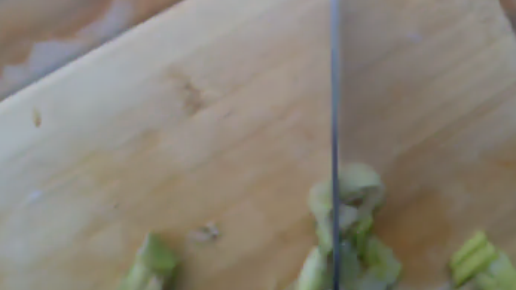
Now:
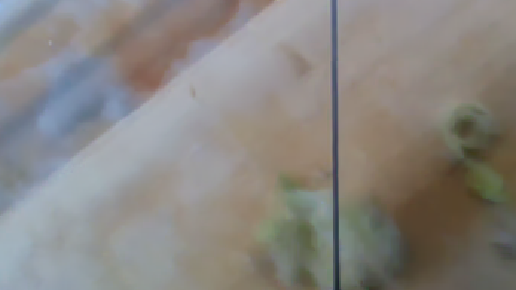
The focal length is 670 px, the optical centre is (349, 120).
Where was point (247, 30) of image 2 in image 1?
[124, 44]
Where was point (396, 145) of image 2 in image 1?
[299, 205]
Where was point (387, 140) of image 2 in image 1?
[290, 199]
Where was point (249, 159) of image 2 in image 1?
[110, 211]
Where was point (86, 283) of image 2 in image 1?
out of view
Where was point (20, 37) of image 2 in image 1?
out of view
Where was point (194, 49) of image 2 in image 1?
[41, 53]
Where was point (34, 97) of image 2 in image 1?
out of view
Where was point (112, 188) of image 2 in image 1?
out of view
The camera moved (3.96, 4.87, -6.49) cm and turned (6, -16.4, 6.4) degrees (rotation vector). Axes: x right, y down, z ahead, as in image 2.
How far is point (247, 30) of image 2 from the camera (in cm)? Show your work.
In image 1: (124, 44)
Lens distortion: small
Without the rotation = (124, 44) rotated by (-6, 16.4, -6.4) degrees = (321, 131)
Parallax in y = 131 − 30 = 101 px
Pixels from centre = 131 − 120 = 11 px
Depth = (focal length × move down − pixels from centre × move ahead) / parallax = (670 × 4.87 − 11 × (-6.49)) / 101 = (3262.9 − (-71.39)) / 101 = 3334.29 / 101 = 33.0 cm
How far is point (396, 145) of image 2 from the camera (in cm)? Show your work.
In image 1: (299, 205)
Lens distortion: small
Without the rotation = (299, 205) rotated by (-6, 16.4, -6.4) degrees = (508, 275)
Parallax in y = 275 − 145 = 130 px
Pixels from centre = 275 − 120 = 155 px
Depth = (focal length × move down − pixels from centre × move ahead) / parallax = (670 × 4.87 − 155 × (-6.49)) / 130 = (3262.9 − (-1005.95)) / 130 = 4268.85 / 130 = 32.8 cm
